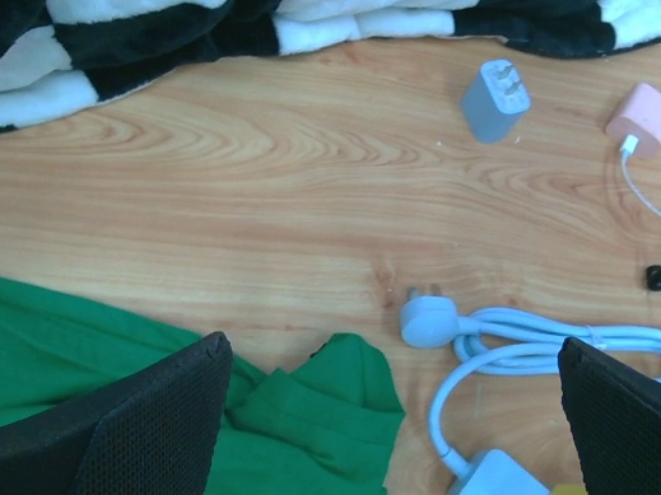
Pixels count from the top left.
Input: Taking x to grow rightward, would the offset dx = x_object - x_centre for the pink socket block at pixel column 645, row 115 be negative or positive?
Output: positive
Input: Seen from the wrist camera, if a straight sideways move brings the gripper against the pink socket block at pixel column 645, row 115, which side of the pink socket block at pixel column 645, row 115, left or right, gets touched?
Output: left
